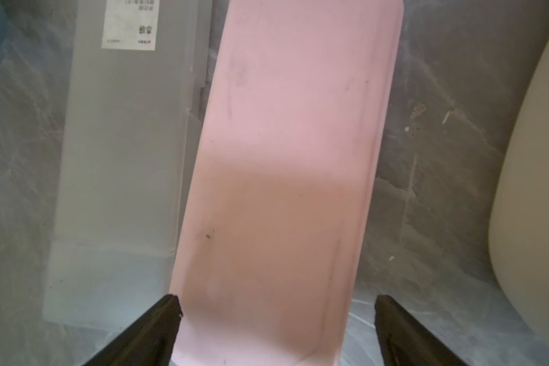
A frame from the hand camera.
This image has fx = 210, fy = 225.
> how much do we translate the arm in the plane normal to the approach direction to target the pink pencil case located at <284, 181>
0.6 cm right and 4.4 cm up
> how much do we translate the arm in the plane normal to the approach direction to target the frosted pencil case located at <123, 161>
10.1 cm left and 3.9 cm up
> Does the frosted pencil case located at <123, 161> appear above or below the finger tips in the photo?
Above
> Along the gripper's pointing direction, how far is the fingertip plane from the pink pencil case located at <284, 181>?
Approximately 3.2 cm
